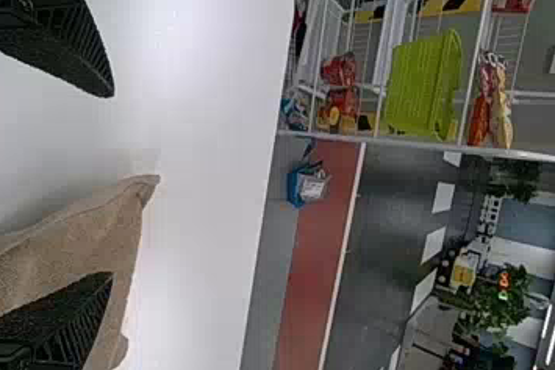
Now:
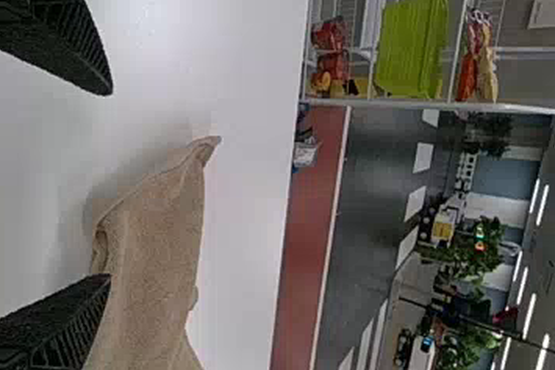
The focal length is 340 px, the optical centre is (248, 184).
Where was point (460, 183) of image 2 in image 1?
[483, 226]
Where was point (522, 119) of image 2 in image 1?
[549, 165]
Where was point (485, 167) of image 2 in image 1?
[511, 212]
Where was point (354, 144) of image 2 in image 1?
[367, 180]
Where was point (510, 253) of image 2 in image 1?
[538, 306]
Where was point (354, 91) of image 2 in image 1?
[366, 127]
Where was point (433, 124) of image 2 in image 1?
[455, 163]
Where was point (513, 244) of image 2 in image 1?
[541, 296]
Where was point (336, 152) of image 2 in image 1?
[349, 187]
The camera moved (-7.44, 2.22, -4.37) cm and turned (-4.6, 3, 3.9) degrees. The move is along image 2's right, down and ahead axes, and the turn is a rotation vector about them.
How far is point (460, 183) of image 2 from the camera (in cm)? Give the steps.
Same point in image 1: (483, 226)
Lens distortion: small
Without the rotation = (483, 226) rotated by (4.6, -3, -3.9) degrees = (458, 183)
Disparity in x = 458 - 460 = -2 px, too small to triangulate
Depth by eye: about 1052.4 cm
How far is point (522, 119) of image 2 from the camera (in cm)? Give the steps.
Same point in image 1: (549, 165)
Lens distortion: small
Without the rotation = (549, 165) rotated by (4.6, -3, -3.9) degrees = (519, 120)
Disparity in x = 519 - 522 = -3 px, too small to triangulate
Depth by eye: about 1023.6 cm
